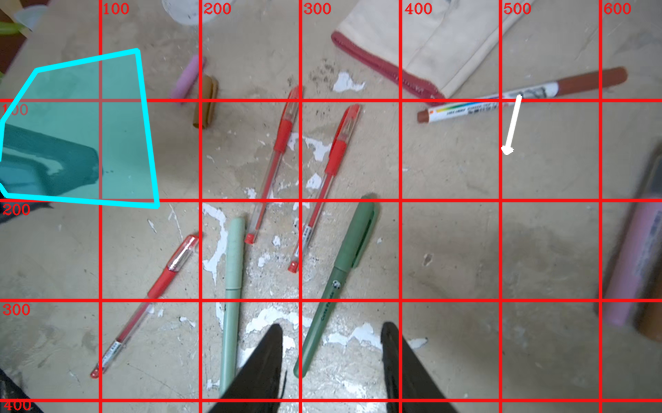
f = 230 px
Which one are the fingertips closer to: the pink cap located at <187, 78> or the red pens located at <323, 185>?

The red pens.

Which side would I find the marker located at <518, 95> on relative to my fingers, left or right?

Right.

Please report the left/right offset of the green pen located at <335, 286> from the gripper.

Right 0.6 centimetres.

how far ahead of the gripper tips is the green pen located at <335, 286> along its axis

6.9 centimetres.

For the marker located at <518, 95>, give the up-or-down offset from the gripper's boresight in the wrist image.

Up 7.8 centimetres.

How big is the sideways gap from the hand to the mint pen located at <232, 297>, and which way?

Left 7.9 centimetres.

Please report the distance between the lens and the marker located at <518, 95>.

17.7 centimetres.

